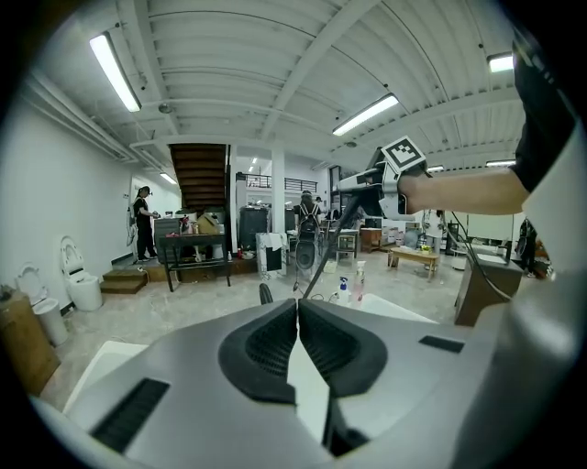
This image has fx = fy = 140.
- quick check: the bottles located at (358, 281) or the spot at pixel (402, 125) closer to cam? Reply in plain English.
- In the depth comparison of the bottles located at (358, 281) and the spot at pixel (402, 125), the closer one is the bottles located at (358, 281).
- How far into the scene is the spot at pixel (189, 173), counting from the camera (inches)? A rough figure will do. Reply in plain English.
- Seen from the camera, the spot at pixel (189, 173) lies at a depth of 108 inches.
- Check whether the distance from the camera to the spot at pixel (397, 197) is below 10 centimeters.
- No
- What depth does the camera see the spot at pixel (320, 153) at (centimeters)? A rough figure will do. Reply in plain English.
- Along the camera's viewing axis, the spot at pixel (320, 153) is 312 centimeters out.
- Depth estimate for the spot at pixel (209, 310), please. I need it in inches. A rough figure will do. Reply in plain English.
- From where the picture was taken, the spot at pixel (209, 310) is about 55 inches away.
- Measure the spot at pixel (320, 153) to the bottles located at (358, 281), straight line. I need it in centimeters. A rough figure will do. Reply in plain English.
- As the crow flies, the spot at pixel (320, 153) to the bottles located at (358, 281) is 335 centimeters.
